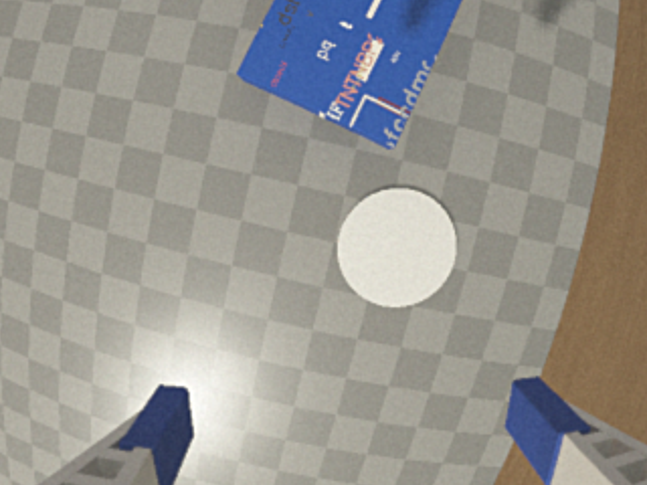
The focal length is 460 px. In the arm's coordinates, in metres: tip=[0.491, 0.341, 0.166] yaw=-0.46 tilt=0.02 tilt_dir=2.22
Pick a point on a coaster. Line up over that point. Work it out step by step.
Coaster: pixel (397, 247)
Where the gripper would land: (334, 248)
Offset right in the picture ≈ 0.047 m
Offset up in the picture ≈ 0.002 m
Picture right, in the arm's axes = (cos(yaw), sin(yaw)) = (cos(-0.46), sin(-0.46)) = (0.896, -0.444)
Picture up, in the arm's axes = (-sin(yaw), cos(yaw)) = (0.444, 0.896)
Move = offset right × picture right + offset up × picture up = 0.047 × (0.896, -0.444) + 0.002 × (0.444, 0.896) = (0.043, -0.019) m
Goal = tip + move = (0.491, 0.341) + (0.043, -0.019) = (0.534, 0.322) m
Length of the move = √(0.043² + (-0.019)²) = 0.047 m
Already lined up (within 0.02 m)? 0.047 ≥ 0.02, so no
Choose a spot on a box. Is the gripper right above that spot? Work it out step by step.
Box: pixel (358, 25)
Where the gripper would land: (334, 248)
Offset right in the picture ≈ 0.016 m
Offset up in the picture ≈ 0.161 m
Picture right, in the arm's axes = (cos(yaw), sin(yaw)) = (cos(-0.46), sin(-0.46)) = (0.896, -0.444)
Picture up, in the arm's axes = (-sin(yaw), cos(yaw)) = (0.444, 0.896)
Move = offset right × picture right + offset up × picture up = 0.016 × (0.896, -0.444) + 0.161 × (0.444, 0.896) = (0.086, 0.137) m
Goal = tip + move = (0.491, 0.341) + (0.086, 0.137) = (0.577, 0.478) m
Length of the move = √(0.086² + 0.137²) = 0.162 m
Lined up (within 0.02 m)? 0.162 ≥ 0.02, so no
